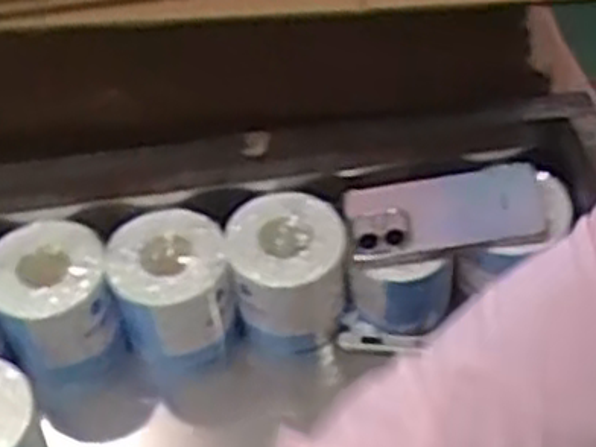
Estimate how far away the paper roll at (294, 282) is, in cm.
88.5
